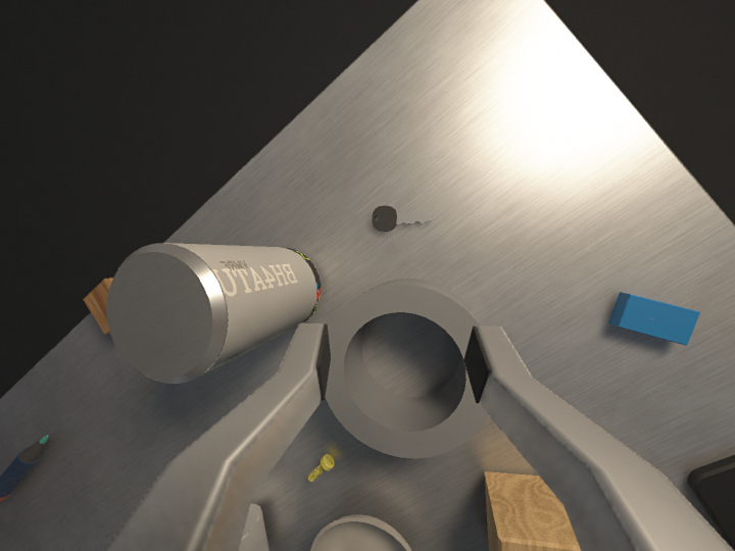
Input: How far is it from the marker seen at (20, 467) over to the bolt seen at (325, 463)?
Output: 33.5 centimeters
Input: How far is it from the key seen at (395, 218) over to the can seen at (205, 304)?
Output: 14.4 centimeters
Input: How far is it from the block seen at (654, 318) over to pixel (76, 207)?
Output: 187.1 centimeters
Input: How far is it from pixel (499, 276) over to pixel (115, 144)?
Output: 163.4 centimeters
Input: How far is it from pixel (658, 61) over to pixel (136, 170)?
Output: 179.4 centimeters
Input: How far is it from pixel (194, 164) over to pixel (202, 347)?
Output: 130.3 centimeters
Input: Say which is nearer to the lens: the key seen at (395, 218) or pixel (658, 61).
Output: the key seen at (395, 218)
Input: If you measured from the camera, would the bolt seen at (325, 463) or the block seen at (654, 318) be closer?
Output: the block
